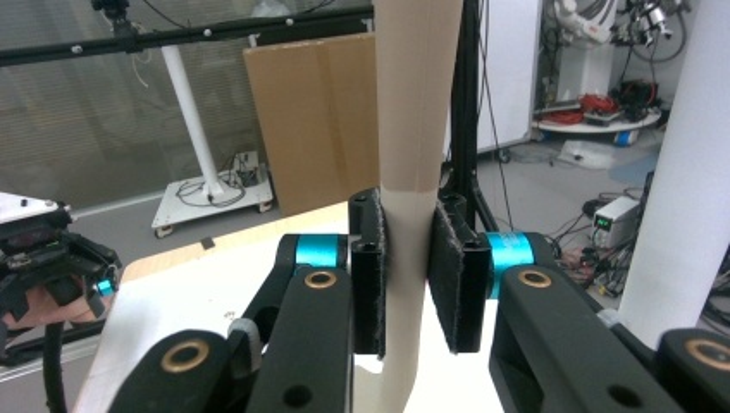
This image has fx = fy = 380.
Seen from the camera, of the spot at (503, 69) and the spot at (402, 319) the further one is the spot at (503, 69).
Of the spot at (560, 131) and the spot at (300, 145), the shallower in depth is the spot at (300, 145).
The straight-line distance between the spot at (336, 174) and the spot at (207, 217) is 0.80 metres.
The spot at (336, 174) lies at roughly 2.15 metres from the camera.
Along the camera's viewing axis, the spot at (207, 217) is 2.19 metres out.
